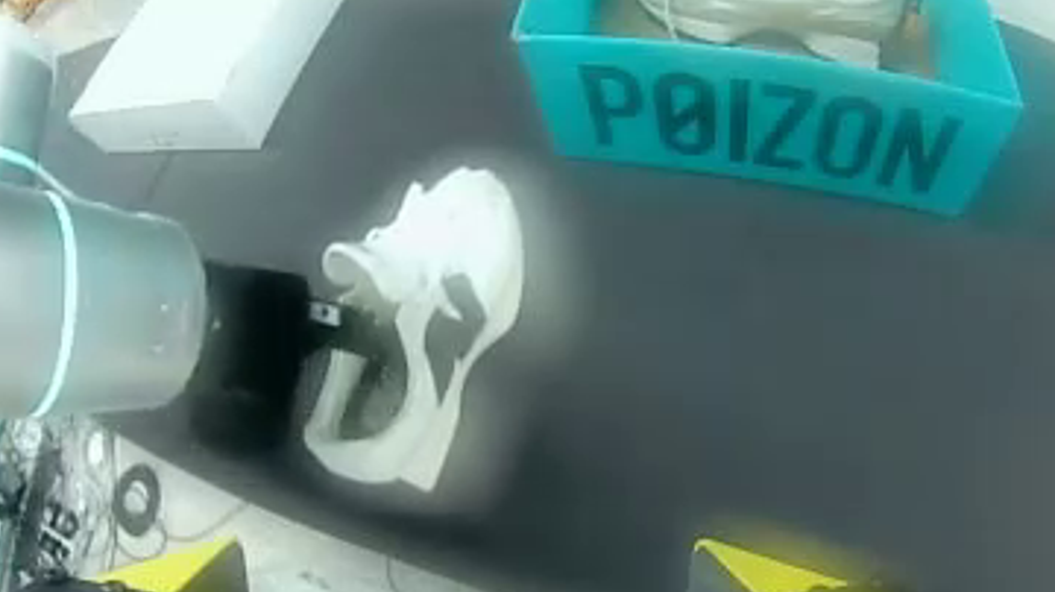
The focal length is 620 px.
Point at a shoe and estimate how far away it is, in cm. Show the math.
Location: (432, 274)
Endpoints: (401, 479), (432, 188)
Size in pixels = √((432 - 401)² + (479 - 188)²) = 293 px
True size ≈ 24.7 cm
Depth = focal length × true size / size in pixels = 620 × 24.7 / 293 = 52.3 cm
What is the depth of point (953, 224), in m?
0.43
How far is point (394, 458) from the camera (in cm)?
45.7
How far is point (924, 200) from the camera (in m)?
0.43
